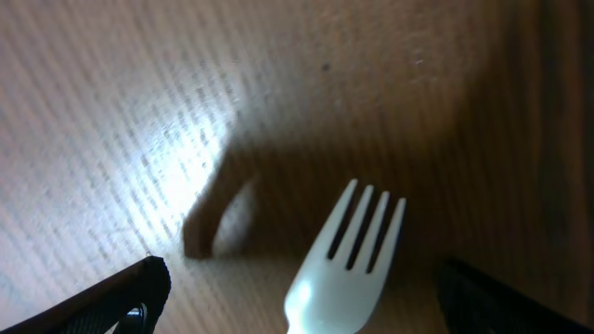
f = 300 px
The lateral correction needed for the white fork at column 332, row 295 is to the right.
